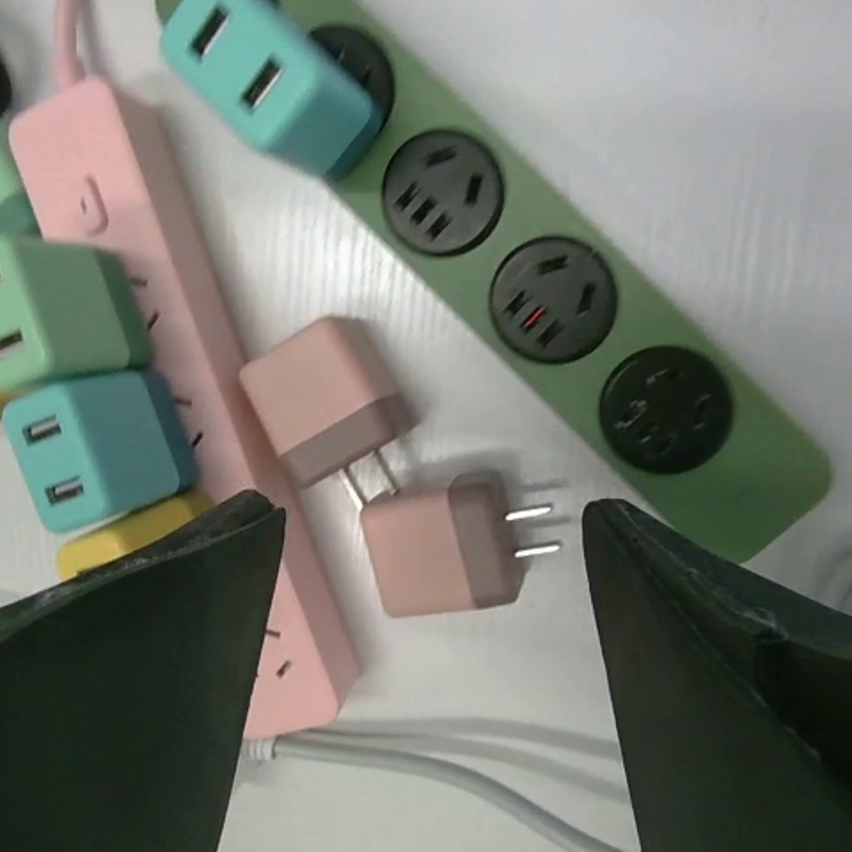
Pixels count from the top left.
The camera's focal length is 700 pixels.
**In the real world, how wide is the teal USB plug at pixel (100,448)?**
4.7 cm

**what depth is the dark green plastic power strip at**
19.4 cm

